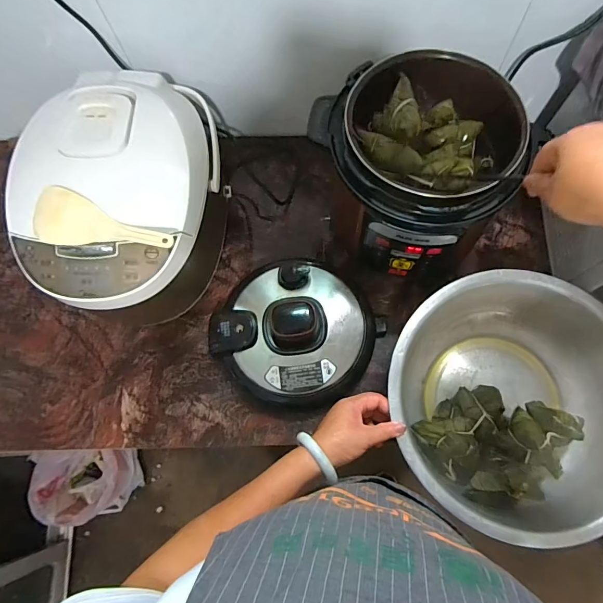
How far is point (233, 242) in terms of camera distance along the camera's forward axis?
2.432 feet

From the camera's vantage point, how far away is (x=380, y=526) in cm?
30.3

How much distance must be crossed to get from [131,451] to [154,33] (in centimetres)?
112.1

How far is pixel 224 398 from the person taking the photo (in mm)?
637

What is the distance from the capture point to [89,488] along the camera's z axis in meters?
1.180

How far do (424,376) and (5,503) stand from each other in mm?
1223

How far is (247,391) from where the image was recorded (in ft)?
2.075

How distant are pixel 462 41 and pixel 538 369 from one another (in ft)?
1.761

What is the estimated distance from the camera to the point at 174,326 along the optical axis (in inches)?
26.46

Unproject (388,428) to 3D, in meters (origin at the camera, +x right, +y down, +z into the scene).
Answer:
(0.115, 0.165, 0.481)

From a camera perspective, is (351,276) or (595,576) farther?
(595,576)

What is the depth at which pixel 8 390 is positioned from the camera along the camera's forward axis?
2.146 feet

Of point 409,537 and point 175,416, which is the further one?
point 175,416

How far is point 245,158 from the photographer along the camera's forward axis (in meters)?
0.763

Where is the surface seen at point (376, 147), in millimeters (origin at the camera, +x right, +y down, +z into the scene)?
(100, -195, 504)

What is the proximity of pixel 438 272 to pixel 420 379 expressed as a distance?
0.633ft

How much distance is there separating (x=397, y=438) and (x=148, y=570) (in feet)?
1.016

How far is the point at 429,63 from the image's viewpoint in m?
0.707

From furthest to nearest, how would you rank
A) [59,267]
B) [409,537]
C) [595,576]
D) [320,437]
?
[595,576] → [59,267] → [320,437] → [409,537]

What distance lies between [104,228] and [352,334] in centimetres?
37.0

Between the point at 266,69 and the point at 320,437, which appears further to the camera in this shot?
the point at 266,69

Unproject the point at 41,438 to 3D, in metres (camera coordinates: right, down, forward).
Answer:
(-0.400, 0.217, 0.624)

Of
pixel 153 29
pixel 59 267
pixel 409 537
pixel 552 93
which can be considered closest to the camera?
pixel 409 537
